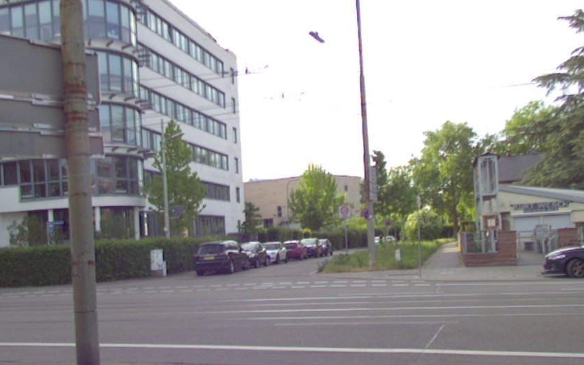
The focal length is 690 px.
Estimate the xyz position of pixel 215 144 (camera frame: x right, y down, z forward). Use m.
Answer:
(-7.59, -3.57, 67.15)

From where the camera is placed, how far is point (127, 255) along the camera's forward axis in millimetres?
32216

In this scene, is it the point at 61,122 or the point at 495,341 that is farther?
the point at 495,341

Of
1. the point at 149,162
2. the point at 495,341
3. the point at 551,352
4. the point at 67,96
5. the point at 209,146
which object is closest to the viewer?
the point at 67,96

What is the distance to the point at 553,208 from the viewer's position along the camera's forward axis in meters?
43.3

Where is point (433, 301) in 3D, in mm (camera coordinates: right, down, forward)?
(3463, 2881, 17361)

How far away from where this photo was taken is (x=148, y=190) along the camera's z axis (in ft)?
137

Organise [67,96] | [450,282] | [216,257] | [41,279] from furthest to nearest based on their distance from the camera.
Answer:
1. [216,257]
2. [41,279]
3. [450,282]
4. [67,96]

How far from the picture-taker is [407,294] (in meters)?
19.6

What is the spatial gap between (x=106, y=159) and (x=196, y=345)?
3721mm

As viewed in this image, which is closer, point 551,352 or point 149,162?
point 551,352

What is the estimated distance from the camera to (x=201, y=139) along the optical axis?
63399 mm

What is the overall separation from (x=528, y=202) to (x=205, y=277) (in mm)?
21280

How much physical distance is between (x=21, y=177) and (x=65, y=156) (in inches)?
1419

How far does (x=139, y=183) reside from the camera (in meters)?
42.9

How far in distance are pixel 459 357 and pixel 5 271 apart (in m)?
26.9

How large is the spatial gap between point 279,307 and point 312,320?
9.98ft

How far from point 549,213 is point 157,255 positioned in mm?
24135

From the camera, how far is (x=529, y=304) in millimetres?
15416

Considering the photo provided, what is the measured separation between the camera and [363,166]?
3122cm

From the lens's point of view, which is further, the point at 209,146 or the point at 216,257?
the point at 209,146

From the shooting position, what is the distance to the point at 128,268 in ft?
106

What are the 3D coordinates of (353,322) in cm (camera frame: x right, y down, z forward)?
(119, 270, 1363)
